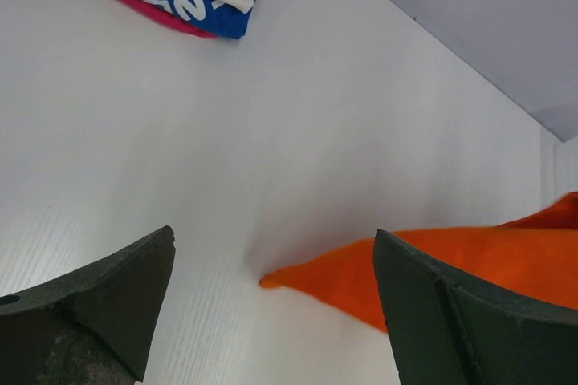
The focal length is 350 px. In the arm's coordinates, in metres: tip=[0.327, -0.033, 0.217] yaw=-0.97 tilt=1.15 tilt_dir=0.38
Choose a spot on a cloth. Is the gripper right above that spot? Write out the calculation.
Cloth: pixel (163, 18)
Where the gripper would land: (177, 252)
Offset right in the picture ≈ -0.033 m
Offset up in the picture ≈ 0.231 m
Picture right, in the arm's axes = (cos(yaw), sin(yaw)) = (cos(-0.97), sin(-0.97)) = (0.565, -0.825)
Picture up, in the arm's axes = (-sin(yaw), cos(yaw)) = (0.825, 0.565)
Move = offset right · picture right + offset up · picture up = -0.033 · (0.565, -0.825) + 0.231 · (0.825, 0.565) = (0.172, 0.158) m
Target = tip + move = (0.327, -0.033) + (0.172, 0.158) = (0.499, 0.125) m
Length of the move = √(0.172² + 0.158²) = 0.234 m
Lined up (within 0.02 m)? 0.234 ≥ 0.02, so no
